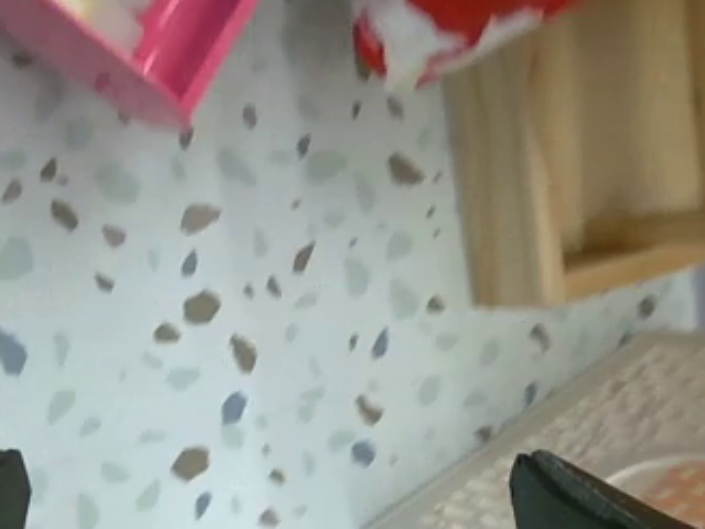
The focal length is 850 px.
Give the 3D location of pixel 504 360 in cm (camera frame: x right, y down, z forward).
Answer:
(8.7, 5.6, 49.8)

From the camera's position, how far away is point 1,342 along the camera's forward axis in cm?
32.8

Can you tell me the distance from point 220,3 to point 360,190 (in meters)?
0.158

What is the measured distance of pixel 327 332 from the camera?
1.393 feet

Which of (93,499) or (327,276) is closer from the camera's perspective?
(93,499)

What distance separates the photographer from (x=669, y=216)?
50.0 cm

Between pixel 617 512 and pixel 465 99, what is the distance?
374mm

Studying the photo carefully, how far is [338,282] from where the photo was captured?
0.430 metres

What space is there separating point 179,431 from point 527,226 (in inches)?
7.99

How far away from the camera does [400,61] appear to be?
0.311 m

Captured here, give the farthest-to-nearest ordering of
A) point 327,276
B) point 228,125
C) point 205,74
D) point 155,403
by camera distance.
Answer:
point 327,276
point 228,125
point 155,403
point 205,74

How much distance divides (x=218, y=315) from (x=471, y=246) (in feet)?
0.518

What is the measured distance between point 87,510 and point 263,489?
0.290 feet

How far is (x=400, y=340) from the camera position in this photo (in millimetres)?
453

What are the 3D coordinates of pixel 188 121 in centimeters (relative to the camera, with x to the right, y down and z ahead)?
(-5.4, -4.7, 28.2)

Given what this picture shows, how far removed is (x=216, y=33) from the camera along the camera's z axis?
0.290 m

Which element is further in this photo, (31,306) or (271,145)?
(271,145)

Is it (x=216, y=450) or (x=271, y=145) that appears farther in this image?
(x=271, y=145)

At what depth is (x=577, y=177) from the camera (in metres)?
0.528

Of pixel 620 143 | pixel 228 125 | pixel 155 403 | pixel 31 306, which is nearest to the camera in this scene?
pixel 31 306

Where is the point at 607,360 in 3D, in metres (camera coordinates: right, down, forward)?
(0.160, 0.061, 0.546)

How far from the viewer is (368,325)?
17.32 inches

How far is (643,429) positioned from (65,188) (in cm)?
31.4
